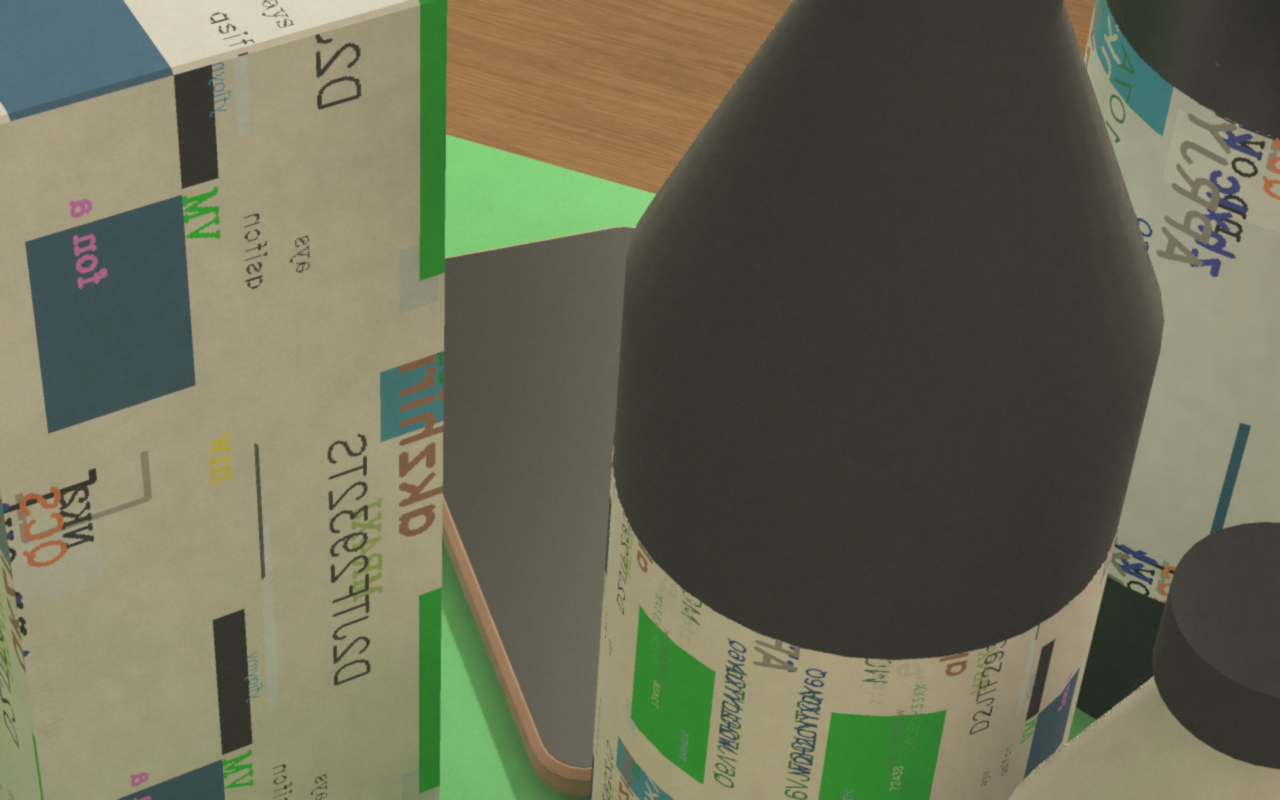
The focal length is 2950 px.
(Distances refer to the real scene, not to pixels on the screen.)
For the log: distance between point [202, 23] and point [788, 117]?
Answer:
approx. 9.5 centimetres
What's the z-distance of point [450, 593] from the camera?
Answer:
approx. 61.9 centimetres
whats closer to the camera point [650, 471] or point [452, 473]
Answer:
point [650, 471]
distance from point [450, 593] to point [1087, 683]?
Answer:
approx. 13.3 centimetres
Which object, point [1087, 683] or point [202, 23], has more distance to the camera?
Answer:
point [1087, 683]
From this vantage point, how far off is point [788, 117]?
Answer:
approx. 38.0 centimetres
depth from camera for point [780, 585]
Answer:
approx. 40.7 centimetres
